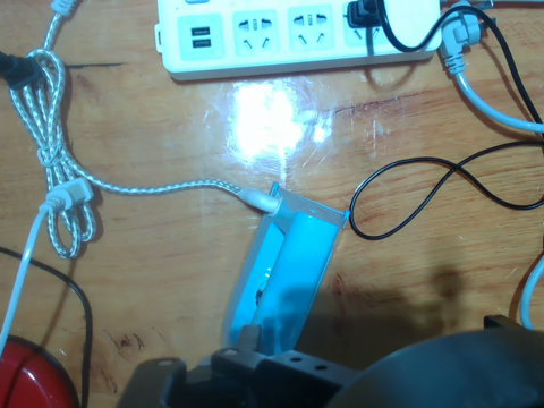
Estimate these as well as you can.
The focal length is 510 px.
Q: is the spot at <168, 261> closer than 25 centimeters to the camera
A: No.
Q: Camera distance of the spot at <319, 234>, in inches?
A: Roughly 13.2 inches.
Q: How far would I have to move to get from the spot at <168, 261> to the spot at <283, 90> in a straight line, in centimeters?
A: Roughly 17.2 centimeters.
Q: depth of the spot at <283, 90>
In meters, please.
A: Roughly 0.424 meters.
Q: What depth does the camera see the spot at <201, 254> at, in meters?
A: Roughly 0.429 meters.
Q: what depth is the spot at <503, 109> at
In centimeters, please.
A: Roughly 42.1 centimeters.
